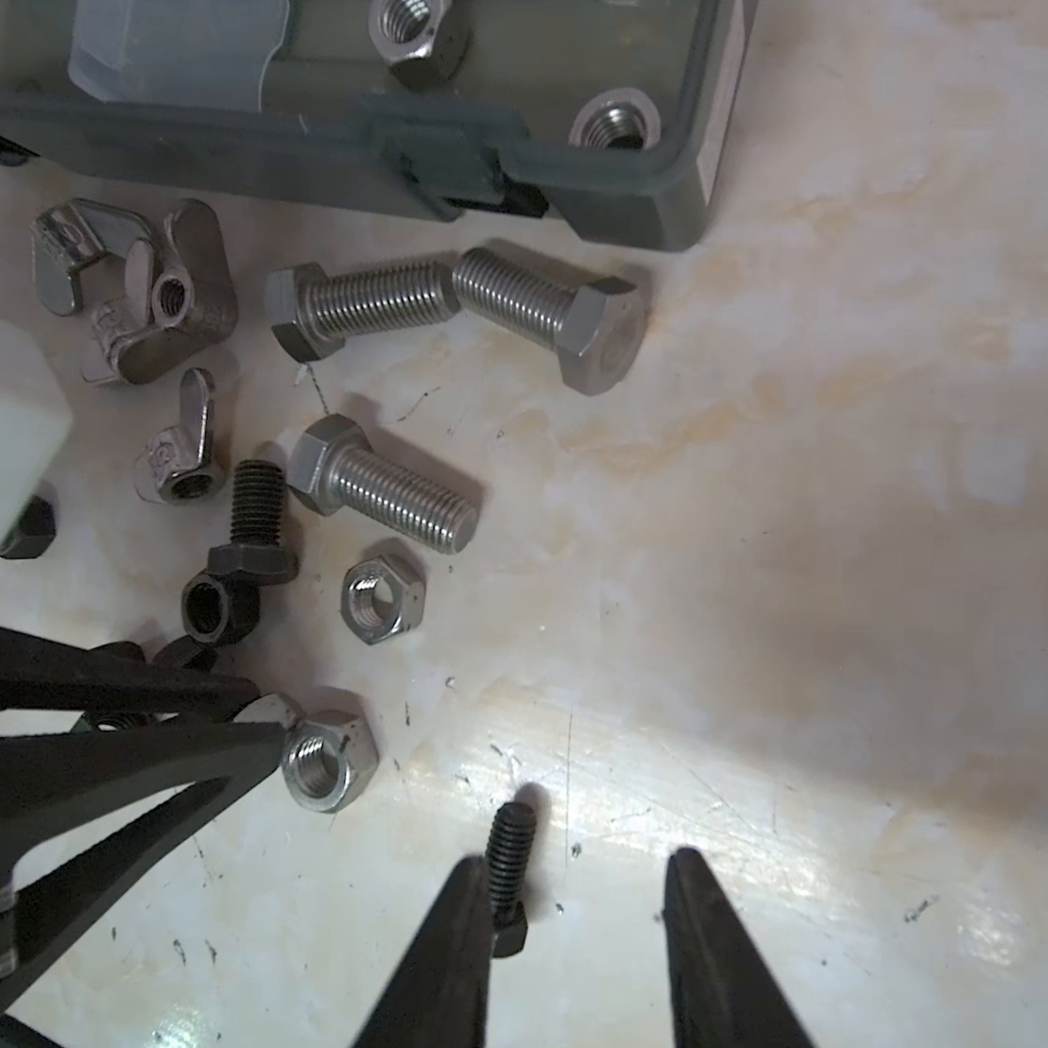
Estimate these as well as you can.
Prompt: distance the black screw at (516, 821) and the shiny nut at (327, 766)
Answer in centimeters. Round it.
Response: 6 centimeters

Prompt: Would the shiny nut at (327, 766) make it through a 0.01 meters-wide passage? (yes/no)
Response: No

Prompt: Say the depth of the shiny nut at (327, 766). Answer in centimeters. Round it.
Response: 19 centimeters

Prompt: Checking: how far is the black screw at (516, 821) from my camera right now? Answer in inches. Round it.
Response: 7 inches

